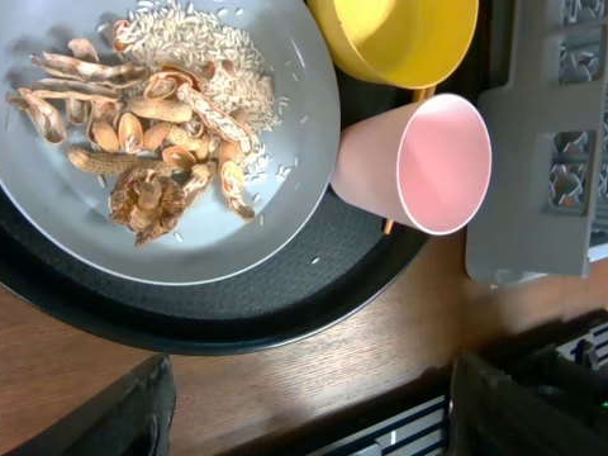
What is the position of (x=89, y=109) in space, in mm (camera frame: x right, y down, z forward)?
(-105, -58, 203)

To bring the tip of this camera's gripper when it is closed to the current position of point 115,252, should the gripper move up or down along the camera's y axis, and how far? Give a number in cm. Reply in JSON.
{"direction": "up", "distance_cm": 2.1}

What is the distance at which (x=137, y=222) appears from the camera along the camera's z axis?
0.702 ft

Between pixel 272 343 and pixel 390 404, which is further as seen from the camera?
pixel 390 404

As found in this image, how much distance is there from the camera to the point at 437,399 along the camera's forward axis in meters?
0.38

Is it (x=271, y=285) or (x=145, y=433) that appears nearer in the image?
(x=145, y=433)

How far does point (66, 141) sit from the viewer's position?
7.97 inches

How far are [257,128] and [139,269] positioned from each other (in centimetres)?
10.6

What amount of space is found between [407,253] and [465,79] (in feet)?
0.52

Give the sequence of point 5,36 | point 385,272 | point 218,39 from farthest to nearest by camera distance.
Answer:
point 385,272
point 218,39
point 5,36

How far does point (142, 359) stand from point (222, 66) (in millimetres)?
175

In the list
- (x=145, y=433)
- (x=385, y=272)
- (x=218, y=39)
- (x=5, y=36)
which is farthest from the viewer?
(x=385, y=272)

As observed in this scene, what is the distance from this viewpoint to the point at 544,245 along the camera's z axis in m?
0.32

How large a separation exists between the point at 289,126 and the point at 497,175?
0.19 metres

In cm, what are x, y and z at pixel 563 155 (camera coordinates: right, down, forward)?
(20.0, -5.6, 30.9)

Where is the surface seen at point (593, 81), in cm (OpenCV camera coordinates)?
(20.1, -10.1, 27.6)

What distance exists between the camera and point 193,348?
0.786 feet

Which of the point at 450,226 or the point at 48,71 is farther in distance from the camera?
the point at 450,226

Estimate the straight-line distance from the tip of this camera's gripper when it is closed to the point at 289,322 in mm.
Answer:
186

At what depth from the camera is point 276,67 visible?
254 mm

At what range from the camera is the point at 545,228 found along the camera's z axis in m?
0.32

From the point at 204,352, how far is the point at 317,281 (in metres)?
0.09

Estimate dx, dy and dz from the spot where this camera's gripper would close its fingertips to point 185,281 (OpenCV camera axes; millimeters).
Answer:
(-67, -4, 133)

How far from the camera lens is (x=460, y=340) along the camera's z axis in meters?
0.39

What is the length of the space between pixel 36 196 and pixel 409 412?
32.3 cm

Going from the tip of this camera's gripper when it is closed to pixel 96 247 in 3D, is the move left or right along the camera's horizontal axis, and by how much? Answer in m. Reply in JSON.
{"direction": "left", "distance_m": 0.106}

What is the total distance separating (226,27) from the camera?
0.768 feet
